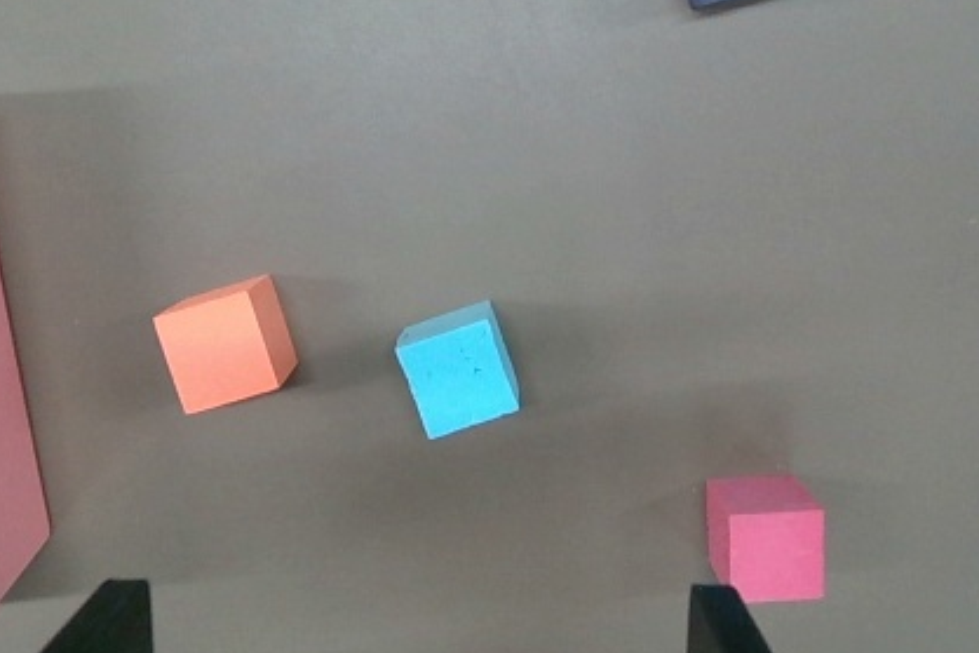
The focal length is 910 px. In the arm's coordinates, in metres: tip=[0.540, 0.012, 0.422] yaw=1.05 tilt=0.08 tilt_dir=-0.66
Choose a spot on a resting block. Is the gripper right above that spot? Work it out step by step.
Resting block: pixel (456, 362)
Where the gripper would land: (472, 246)
Offset right in the picture ≈ -0.009 m
Offset up in the picture ≈ -0.056 m
Picture right, in the arm's axes = (cos(yaw), sin(yaw)) = (cos(1.05), sin(1.05)) = (0.498, 0.867)
Picture up, in the arm's axes = (-sin(yaw), cos(yaw)) = (-0.867, 0.498)
Move = offset right × picture right + offset up × picture up = -0.009 × (0.498, 0.867) + (-0.056) × (-0.867, 0.498) = (0.044, -0.036) m
New position = tip + move = (0.540, 0.012) + (0.044, -0.036) = (0.584, -0.024) m
Distance to move = √(0.044² + (-0.036)²) = 0.057 m
Lined up (within 0.02 m)? 0.057 ≥ 0.02, so no
